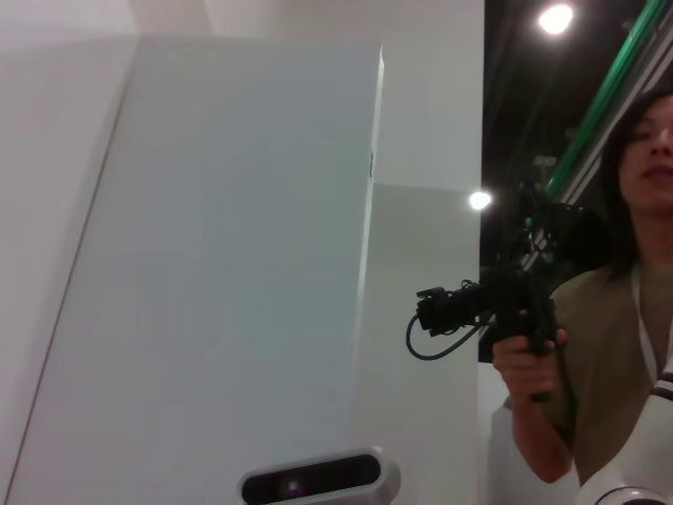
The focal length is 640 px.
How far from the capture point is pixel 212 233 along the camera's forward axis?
2.842ft

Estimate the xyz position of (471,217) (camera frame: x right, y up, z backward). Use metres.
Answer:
(0.420, 0.113, -1.897)

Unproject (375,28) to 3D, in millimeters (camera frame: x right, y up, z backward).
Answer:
(159, 776, -2205)

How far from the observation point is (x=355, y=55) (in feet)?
3.197

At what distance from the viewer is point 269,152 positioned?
91.4cm

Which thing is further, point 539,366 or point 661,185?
point 661,185

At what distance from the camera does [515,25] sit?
374.7 cm

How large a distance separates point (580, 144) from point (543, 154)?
0.934 m

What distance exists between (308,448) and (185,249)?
305 millimetres

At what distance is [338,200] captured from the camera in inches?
34.73

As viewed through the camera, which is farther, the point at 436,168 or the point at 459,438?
the point at 436,168

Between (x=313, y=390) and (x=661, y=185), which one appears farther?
(x=661, y=185)

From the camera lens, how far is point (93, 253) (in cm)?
85.5

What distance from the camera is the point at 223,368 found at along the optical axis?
2.608 feet

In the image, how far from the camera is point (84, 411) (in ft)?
2.534

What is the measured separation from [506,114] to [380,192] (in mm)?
2519

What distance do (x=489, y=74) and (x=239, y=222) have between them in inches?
138.47
